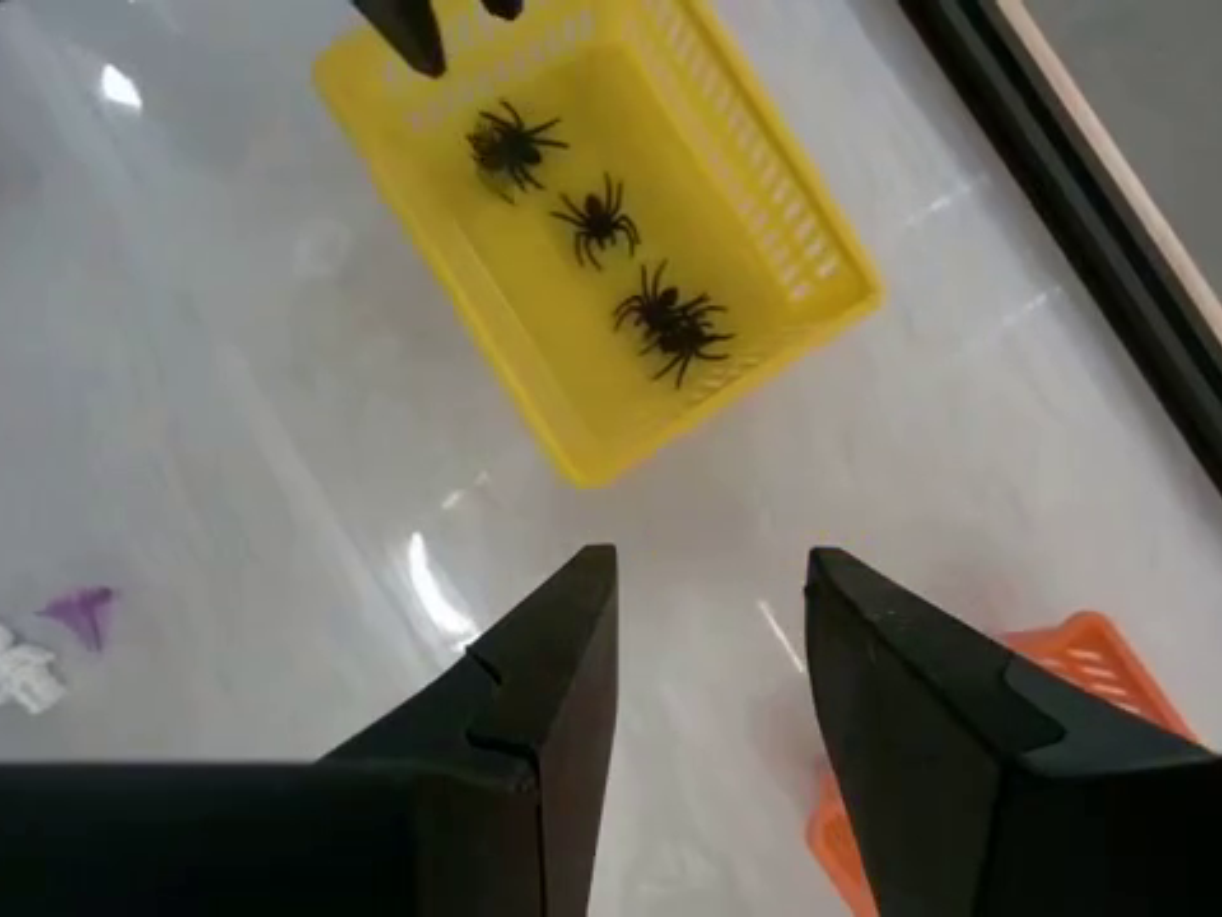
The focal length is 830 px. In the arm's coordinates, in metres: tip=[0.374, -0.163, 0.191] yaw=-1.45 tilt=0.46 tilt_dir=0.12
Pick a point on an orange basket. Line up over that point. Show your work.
Orange basket: at (1078, 648)
Where the gripper would land: (682, 559)
Offset right in the picture ≈ 0.126 m
Offset up in the picture ≈ -0.027 m
Picture right, in the arm's axes = (cos(yaw), sin(yaw)) = (cos(-1.45), sin(-1.45)) = (0.121, -0.993)
Picture up, in the arm's axes = (-sin(yaw), cos(yaw)) = (0.993, 0.121)
Move = offset right × picture right + offset up × picture up = 0.126 × (0.121, -0.993) + (-0.027) × (0.993, 0.121) = (-0.012, -0.128) m
New position = tip + move = (0.374, -0.163) + (-0.012, -0.128) = (0.362, -0.291) m
Length of the move = √((-0.012)² + (-0.128)²) = 0.129 m
Lined up before the move (within 0.02 m)? 0.129 ≥ 0.02, so no
